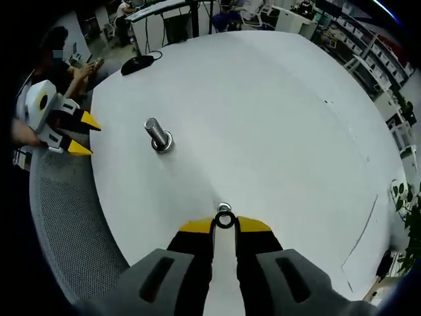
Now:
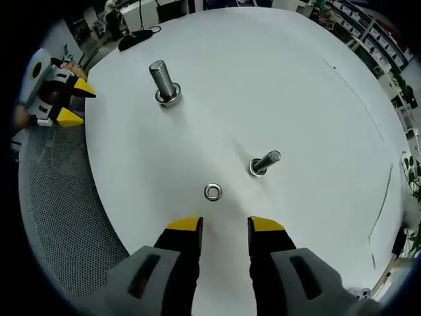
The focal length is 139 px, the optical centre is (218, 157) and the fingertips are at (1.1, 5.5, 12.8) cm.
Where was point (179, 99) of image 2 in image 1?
[172, 145]
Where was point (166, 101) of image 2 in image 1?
[161, 149]
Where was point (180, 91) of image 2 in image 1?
[172, 140]
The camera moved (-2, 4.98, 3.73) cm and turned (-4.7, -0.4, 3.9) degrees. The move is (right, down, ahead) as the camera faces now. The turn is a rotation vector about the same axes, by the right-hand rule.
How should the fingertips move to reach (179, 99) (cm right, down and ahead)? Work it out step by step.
In image 1: (172, 145)
Lens distortion: too large to triangulate
Depth ~ 17.7 cm
Right of the camera ~ -5.3 cm
Down from the camera ~ -8.1 cm
From the fingertips = (right, down, depth) - fingertips = (-5.3, -8.1, 17.7) - (1.1, 5.5, 12.8) = (-6.4, -13.6, 4.9) cm
Between the fingers? no
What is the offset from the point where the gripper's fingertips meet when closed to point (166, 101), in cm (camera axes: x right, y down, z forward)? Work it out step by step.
In image 1: (161, 149)
Lens distortion: too large to triangulate
Depth ~ 16.3 cm
Right of the camera ~ -6.7 cm
Down from the camera ~ -7.3 cm
From the fingertips = (right, down, depth) - fingertips = (-6.7, -7.3, 16.3) - (1.1, 5.5, 12.8) = (-7.8, -12.8, 3.5) cm
Between the fingers? no
